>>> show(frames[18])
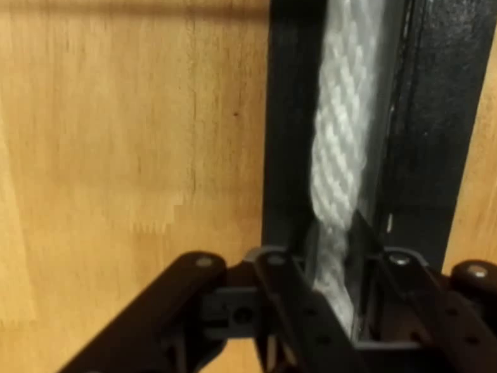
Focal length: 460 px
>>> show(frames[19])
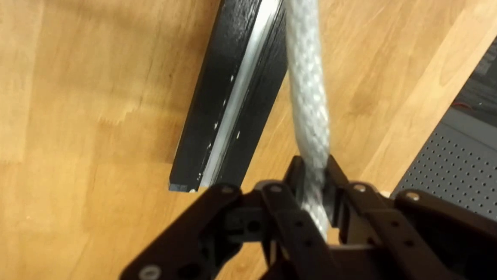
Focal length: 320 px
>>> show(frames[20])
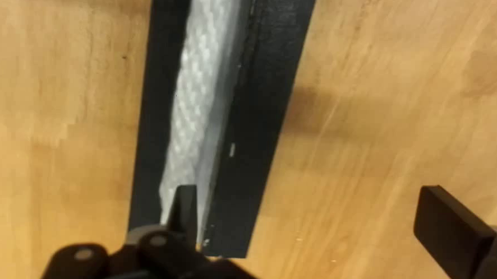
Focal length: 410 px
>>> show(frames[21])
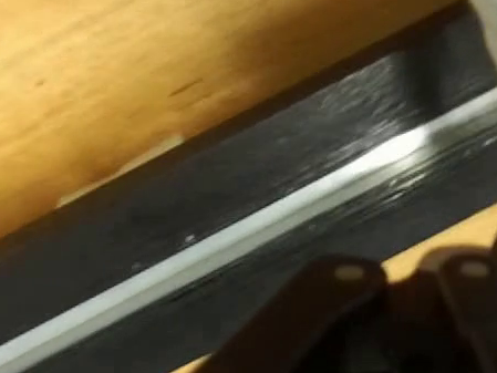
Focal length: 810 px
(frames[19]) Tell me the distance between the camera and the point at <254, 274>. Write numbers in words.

Twelve centimetres

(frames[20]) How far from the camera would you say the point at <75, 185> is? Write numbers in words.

Twenty-six centimetres

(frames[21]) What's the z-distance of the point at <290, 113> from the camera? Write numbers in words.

Twenty-four centimetres

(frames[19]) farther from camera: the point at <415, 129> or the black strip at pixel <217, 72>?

The point at <415, 129>

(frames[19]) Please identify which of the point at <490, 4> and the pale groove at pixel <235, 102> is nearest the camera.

The pale groove at pixel <235, 102>

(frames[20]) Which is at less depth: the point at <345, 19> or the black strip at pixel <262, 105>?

The black strip at pixel <262, 105>

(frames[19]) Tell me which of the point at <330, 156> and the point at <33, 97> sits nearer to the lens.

The point at <330, 156>

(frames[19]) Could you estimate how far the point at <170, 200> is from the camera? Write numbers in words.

Thirty-seven centimetres

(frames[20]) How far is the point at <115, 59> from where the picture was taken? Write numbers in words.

Twenty-three centimetres

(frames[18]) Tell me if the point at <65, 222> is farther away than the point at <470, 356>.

Yes

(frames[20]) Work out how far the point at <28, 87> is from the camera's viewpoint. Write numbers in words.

Twenty-three centimetres

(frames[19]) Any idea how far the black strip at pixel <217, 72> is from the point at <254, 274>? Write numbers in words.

Seventeen centimetres

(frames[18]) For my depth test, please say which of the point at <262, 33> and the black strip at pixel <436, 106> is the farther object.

The point at <262, 33>

